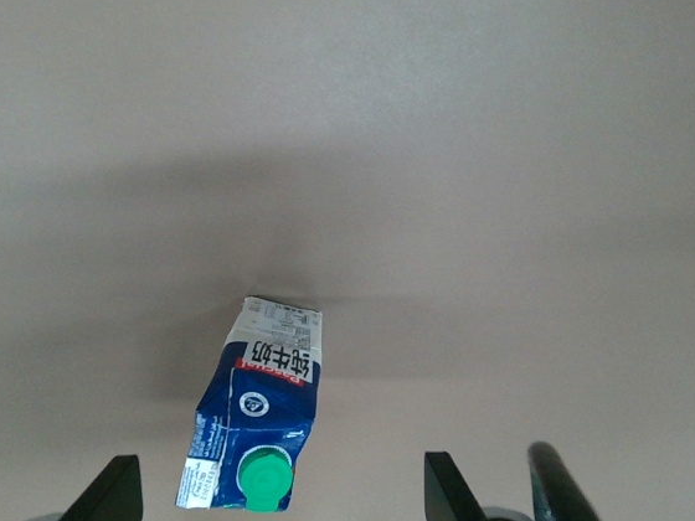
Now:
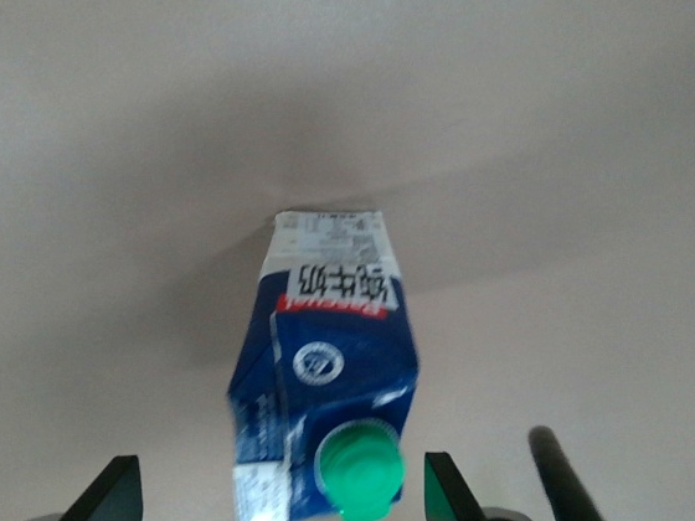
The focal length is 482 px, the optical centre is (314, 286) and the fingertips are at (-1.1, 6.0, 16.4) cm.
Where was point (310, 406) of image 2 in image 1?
[243, 429]
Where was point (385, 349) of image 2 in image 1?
[297, 404]
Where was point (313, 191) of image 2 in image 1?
[276, 287]
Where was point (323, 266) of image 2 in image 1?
[270, 344]
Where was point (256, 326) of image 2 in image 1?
[220, 374]
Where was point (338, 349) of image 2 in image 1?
[267, 399]
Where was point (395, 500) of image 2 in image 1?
[281, 502]
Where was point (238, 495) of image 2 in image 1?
[184, 479]
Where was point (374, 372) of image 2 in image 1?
[286, 417]
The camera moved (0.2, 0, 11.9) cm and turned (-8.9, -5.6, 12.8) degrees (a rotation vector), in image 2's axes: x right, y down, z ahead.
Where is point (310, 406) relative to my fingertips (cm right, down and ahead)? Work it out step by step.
Match in image 1: (243, 429)
Lens distortion: small
With the camera's turn undone = (243, 429) rotated by (8.9, 5.6, -12.8) degrees = (316, 357)
Disparity in y = 357 − 406 = -49 px
Pixels from centre = 357 − 286 = 71 px
Depth = (focal length × move down − pixels from centre × move ahead) / disparity = (482 × 0 − 71 × 11.9) / (-49) = (0 − 844.9) / (-49) = -844.9 / (-49) = 17.2 cm
Right of the camera = (x − centre x) × depth / focal length = (310 − 314) × 17.2 / 482 = -0.1 cm
Down from the camera = (y − centre y) × depth / focal length = (406 − 286) × 17.2 / 482 = 4.3 cm
Offset = (right, down, depth) − fingertips = (-0.1, 4.3, 17.2) − (-1.1, 6.0, 16.4) = (1.0, -1.7, 0.8) cm
Is that point where the fingertips would close? maybe
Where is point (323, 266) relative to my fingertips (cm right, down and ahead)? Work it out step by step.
Match in image 1: (270, 344)
Lens distortion: small
With the camera's turn undone = (270, 344) rotated by (8.9, 5.6, -12.8) degrees = (323, 272)
Disparity in y = 272 − 266 = 6 px, too small to triangulate
Depth by eye ≈ 25.6 cm
Right of the camera = (x − centre x) × depth / focal length = (323 − 314) × 25.6 / 482 = 0.5 cm
Down from the camera = (y − centre y) × depth / focal length = (266 − 286) × 25.6 / 482 = -1.1 cm
Offset = (right, down, depth) − fingertips = (0.5, -1.1, 25.6) − (-1.1, 6.0, 16.4) = (1.6, -7.1, 9.2) cm
Is that point where the fingertips would close? no
